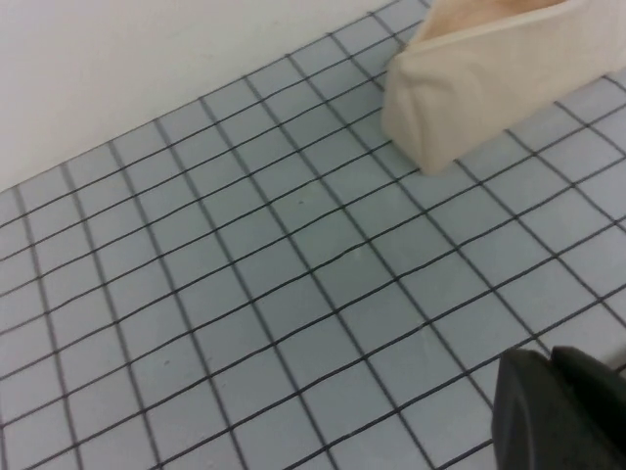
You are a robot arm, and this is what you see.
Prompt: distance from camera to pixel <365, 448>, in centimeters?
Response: Roughly 35.3 centimeters

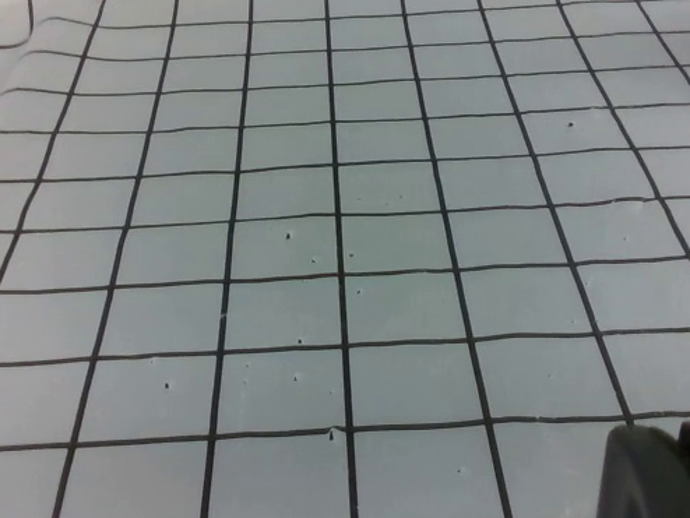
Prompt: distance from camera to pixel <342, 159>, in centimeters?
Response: Roughly 42.8 centimeters

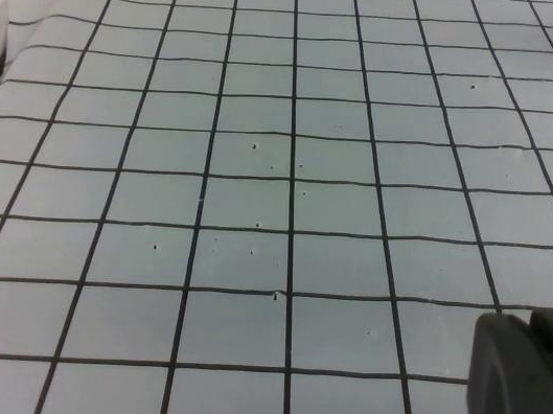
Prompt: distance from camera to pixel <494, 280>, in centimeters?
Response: Roughly 31.3 centimeters

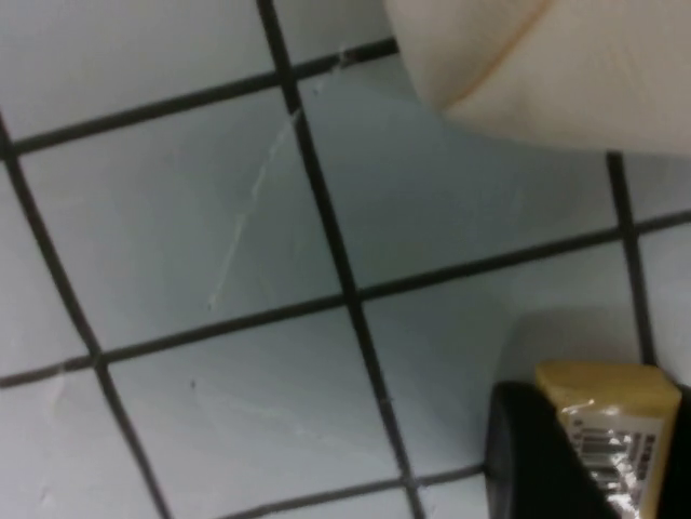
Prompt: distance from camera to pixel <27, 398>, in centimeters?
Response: Roughly 14.2 centimeters

